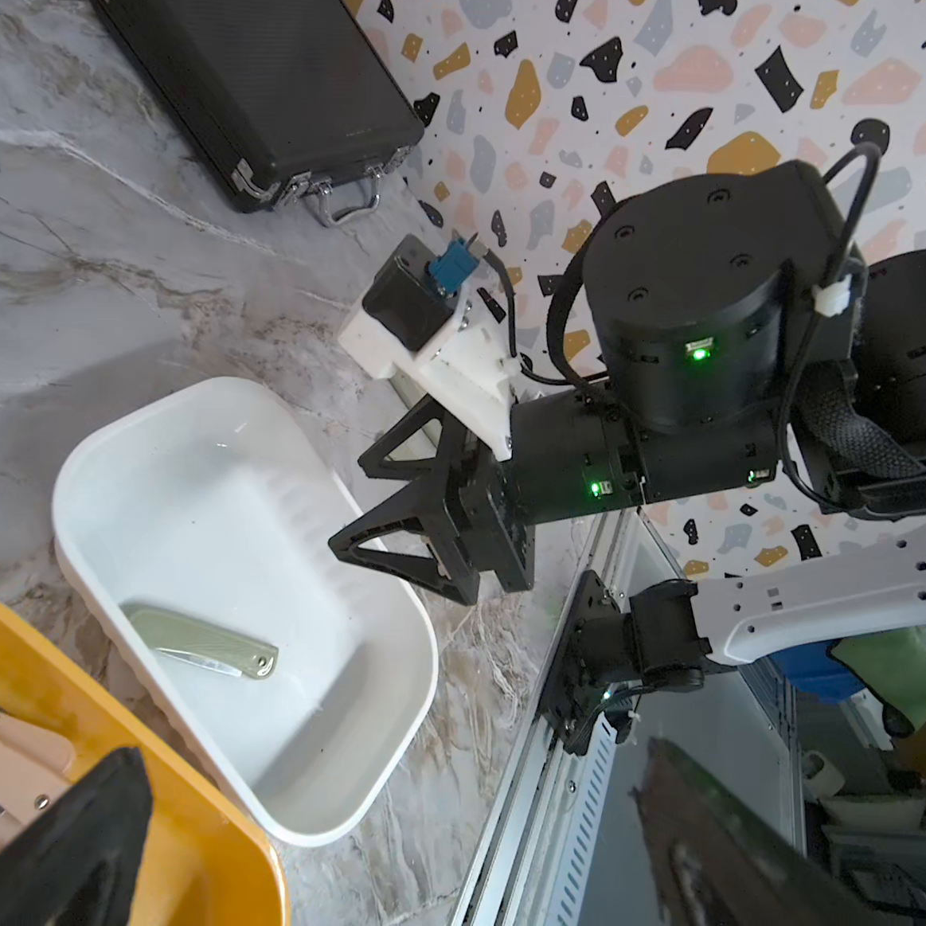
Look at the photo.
Distance the end effector must still advance to draw level with the white tray near (198, 496), in centimeters?
25.6 cm

How far do I need to slide sideways to line up with the white tray near (198, 496), in centimeters?
13.4 cm to the left

